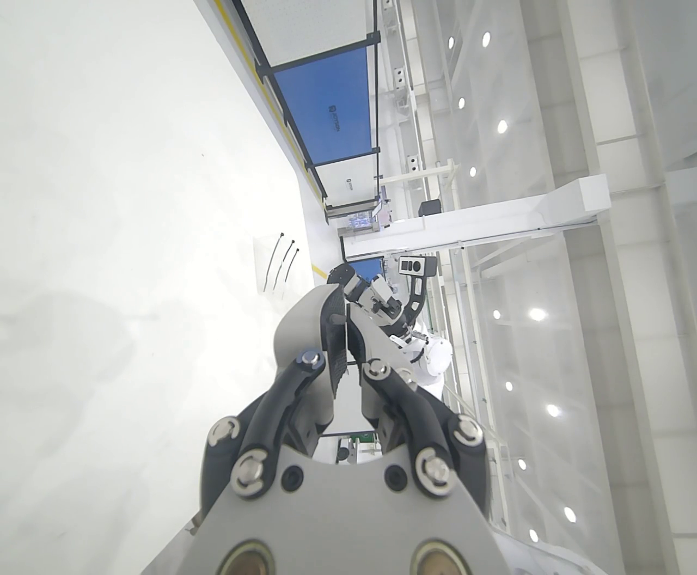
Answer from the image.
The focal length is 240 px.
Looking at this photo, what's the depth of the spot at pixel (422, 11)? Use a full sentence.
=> The range from the camera to the spot at pixel (422, 11) is 3.72 m.
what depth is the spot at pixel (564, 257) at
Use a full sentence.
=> The picture puts the spot at pixel (564, 257) at a depth of 2.97 m.
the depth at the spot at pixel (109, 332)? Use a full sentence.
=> The spot at pixel (109, 332) appears at a camera distance of 0.16 m.
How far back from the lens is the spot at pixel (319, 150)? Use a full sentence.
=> Looking through the camera, the spot at pixel (319, 150) is about 2.08 m away.
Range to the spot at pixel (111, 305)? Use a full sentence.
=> The spot at pixel (111, 305) sits 0.16 m from the camera.
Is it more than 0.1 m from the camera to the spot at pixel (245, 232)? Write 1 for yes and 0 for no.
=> 1
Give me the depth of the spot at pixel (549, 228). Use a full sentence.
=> From the lens, the spot at pixel (549, 228) is about 2.90 m away.
